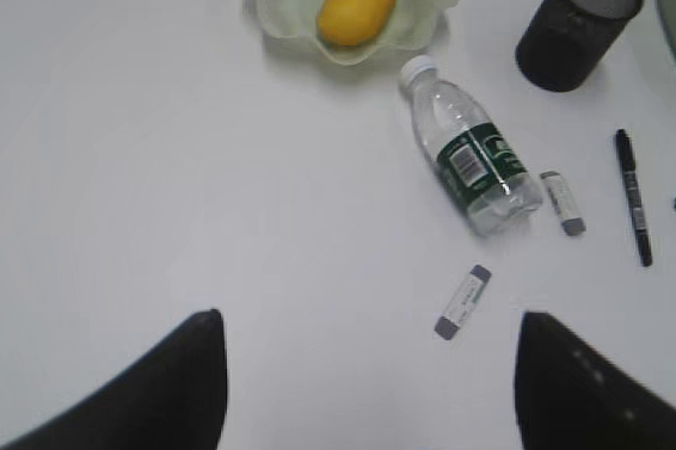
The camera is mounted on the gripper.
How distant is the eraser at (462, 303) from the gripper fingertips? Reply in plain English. The eraser at (462, 303) lies roughly 0.355 m from the fingertips.
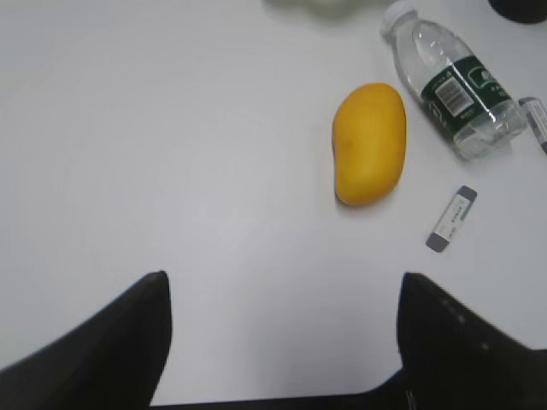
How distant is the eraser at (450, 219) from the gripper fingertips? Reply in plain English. The eraser at (450, 219) lies roughly 0.296 m from the fingertips.
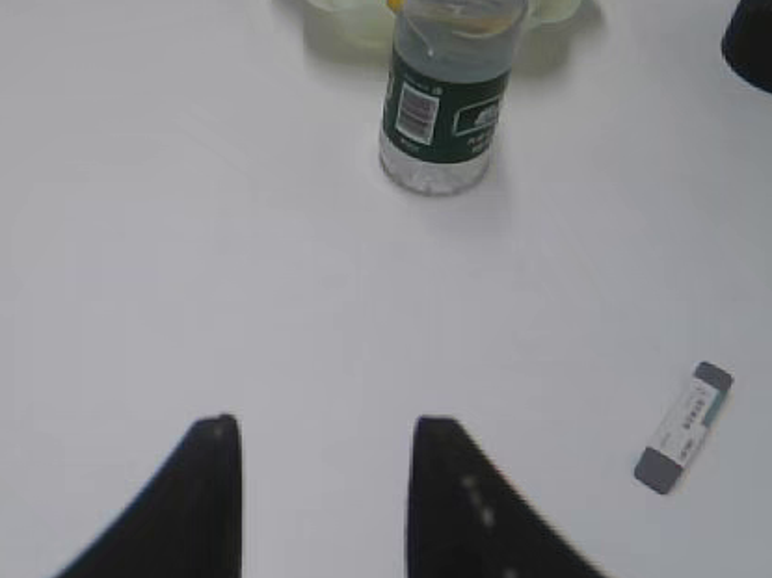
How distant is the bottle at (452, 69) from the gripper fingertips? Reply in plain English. The bottle at (452, 69) lies roughly 0.321 m from the fingertips.
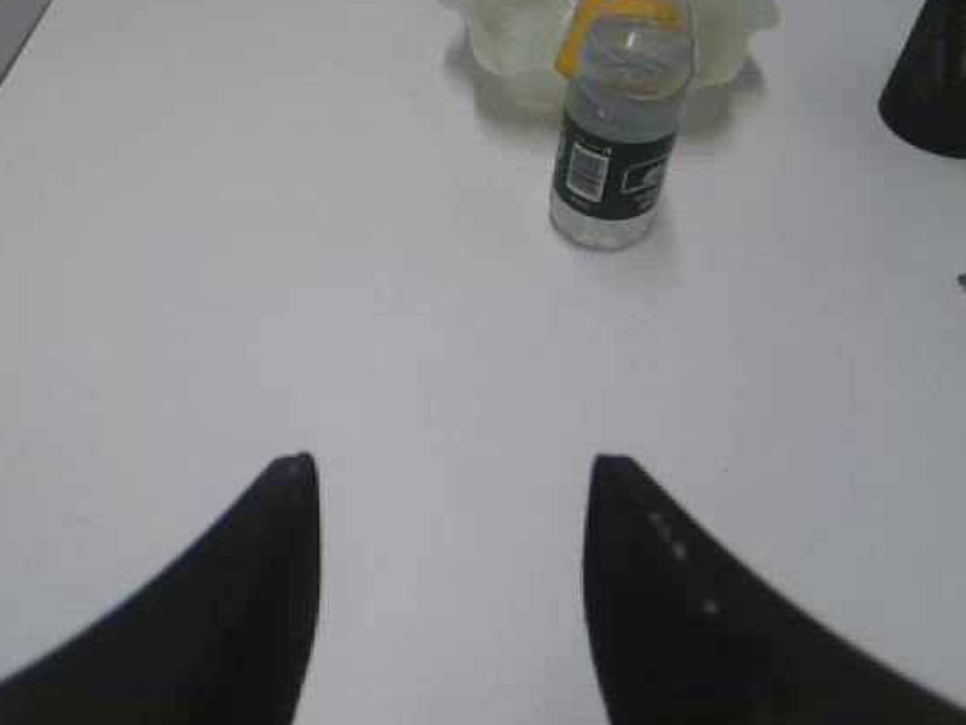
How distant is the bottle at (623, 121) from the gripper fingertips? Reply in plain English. The bottle at (623, 121) lies roughly 0.328 m from the fingertips.
